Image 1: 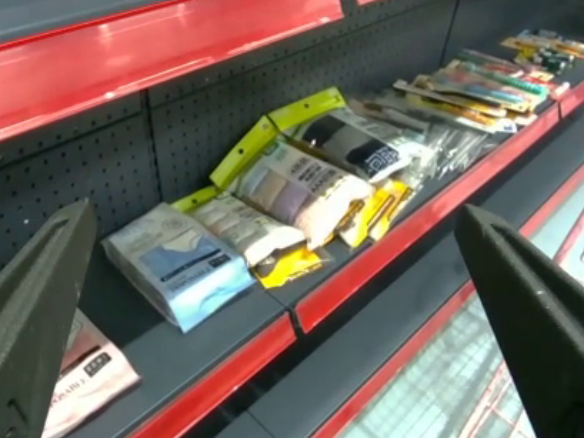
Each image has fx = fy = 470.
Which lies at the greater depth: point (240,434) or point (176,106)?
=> Point (240,434).
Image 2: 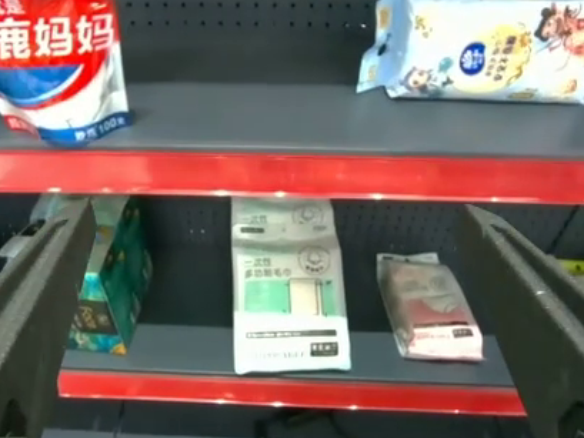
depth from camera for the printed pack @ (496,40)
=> 48.3 centimeters.
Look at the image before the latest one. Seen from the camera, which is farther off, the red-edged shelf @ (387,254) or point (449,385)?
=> Point (449,385).
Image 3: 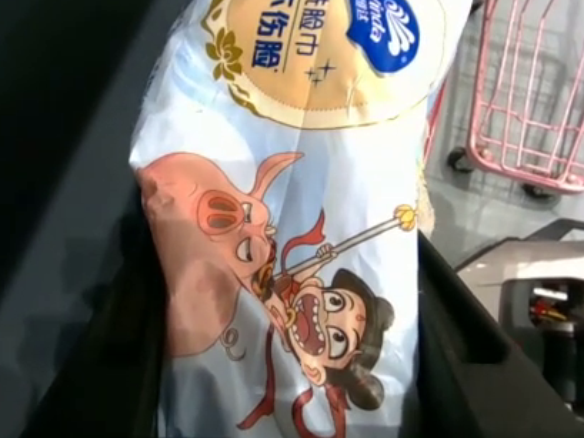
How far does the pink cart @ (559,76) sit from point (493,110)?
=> 19.6 centimeters.
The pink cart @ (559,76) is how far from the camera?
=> 124.5 centimeters.
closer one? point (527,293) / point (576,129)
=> Point (527,293).
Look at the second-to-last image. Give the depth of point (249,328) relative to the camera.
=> 70.0 centimeters.
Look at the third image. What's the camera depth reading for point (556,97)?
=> 122.8 centimeters.
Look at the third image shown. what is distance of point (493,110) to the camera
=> 120.4 centimeters.
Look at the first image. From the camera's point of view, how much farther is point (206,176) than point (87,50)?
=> 56.3 centimeters.
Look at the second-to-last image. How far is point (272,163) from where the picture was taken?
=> 43.2 centimeters.
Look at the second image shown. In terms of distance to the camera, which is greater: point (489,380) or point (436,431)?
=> Point (436,431).
